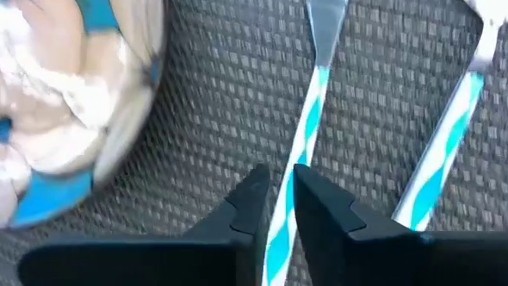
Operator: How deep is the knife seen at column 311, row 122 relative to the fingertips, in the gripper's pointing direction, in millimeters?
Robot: Around 32mm to go.
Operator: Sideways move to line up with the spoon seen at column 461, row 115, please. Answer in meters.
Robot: Maybe 0.077m right.
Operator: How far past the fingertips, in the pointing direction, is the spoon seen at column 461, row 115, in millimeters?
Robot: 21mm more.
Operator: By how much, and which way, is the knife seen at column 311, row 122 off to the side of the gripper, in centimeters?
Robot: Estimate: 1.3cm right.
